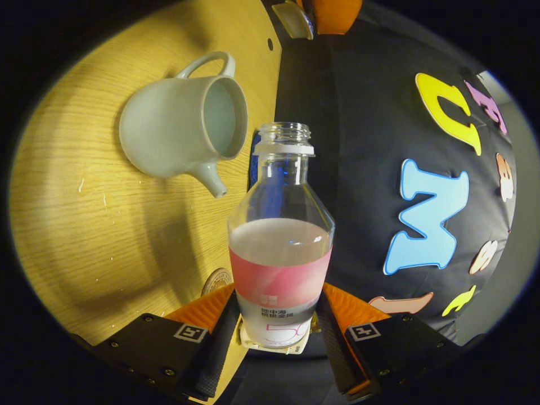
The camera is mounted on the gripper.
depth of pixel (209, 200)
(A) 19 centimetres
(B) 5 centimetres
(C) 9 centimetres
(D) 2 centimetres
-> (A) 19 centimetres
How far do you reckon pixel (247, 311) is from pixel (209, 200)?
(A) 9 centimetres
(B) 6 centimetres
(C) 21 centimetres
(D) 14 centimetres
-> (D) 14 centimetres
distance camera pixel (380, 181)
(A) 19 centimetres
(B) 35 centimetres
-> (B) 35 centimetres
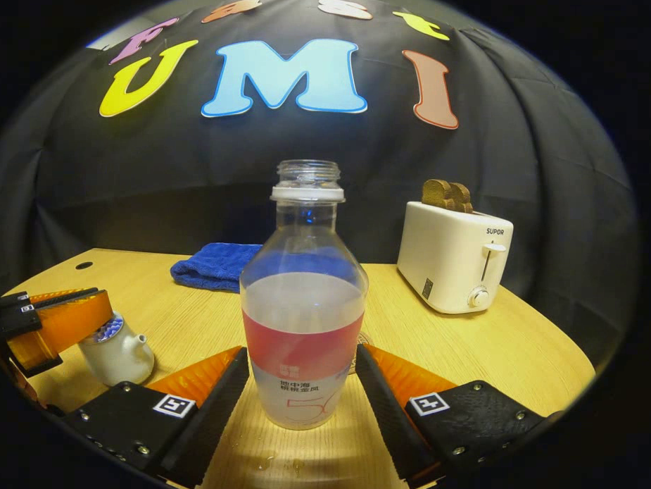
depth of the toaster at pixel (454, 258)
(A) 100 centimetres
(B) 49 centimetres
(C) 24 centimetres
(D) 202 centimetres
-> (C) 24 centimetres
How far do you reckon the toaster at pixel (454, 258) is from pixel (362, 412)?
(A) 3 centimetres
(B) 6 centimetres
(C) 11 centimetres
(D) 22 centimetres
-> (D) 22 centimetres
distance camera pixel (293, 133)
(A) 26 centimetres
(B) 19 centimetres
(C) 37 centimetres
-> (C) 37 centimetres
